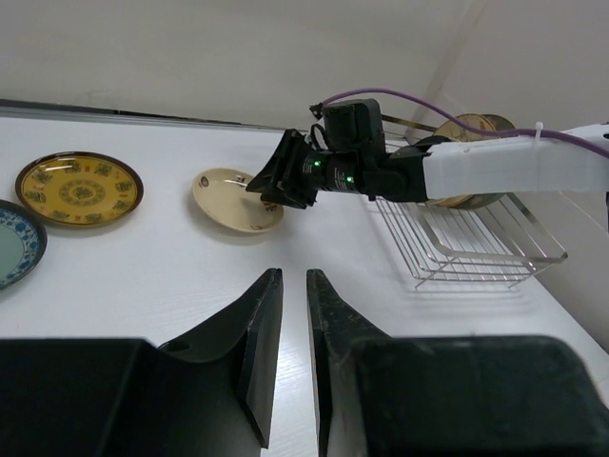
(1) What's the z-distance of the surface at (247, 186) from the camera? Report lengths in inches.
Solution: Approximately 23.2 in.
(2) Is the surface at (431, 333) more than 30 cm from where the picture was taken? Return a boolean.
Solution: True
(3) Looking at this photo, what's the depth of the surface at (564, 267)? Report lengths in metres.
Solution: Approximately 0.765 m.
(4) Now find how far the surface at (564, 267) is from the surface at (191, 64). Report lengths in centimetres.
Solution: Approximately 83.7 cm.
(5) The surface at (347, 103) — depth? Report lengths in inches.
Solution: Approximately 18.0 in.
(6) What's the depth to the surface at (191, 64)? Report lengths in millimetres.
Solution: Approximately 664 mm.
